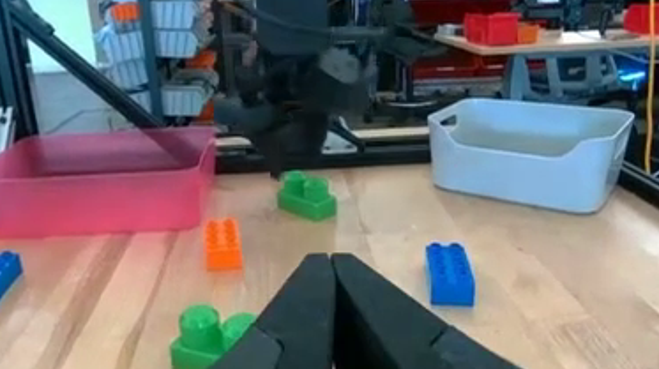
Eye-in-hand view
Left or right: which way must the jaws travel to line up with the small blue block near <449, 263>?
With the gripper as reference, the small blue block near <449, 263> sits to the right.
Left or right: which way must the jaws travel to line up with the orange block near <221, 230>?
With the gripper as reference, the orange block near <221, 230> sits to the left.
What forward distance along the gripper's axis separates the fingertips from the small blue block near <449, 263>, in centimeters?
The gripper's remaining advance to be level with the small blue block near <449, 263> is 30 cm.
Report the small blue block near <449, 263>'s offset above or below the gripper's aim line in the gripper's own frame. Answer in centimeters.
For the arm to point straight at the small blue block near <449, 263>, its up/down shift in the tool frame is 17 cm down.
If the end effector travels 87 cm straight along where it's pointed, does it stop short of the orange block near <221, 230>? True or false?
False.
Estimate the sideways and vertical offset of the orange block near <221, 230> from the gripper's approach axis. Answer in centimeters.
To center the orange block near <221, 230> on the tool axis, the gripper moves 6 cm left and 18 cm down.
